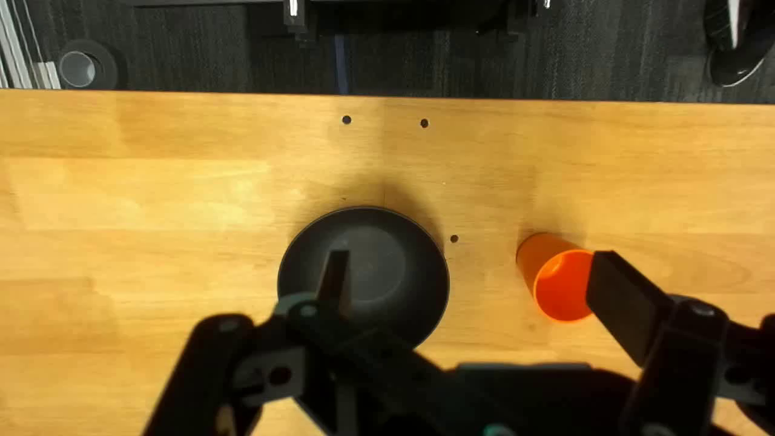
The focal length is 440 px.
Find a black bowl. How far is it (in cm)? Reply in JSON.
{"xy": [396, 264], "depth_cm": 50.6}
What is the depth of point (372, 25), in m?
1.109
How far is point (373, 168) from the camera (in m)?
0.477
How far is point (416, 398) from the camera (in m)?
0.078
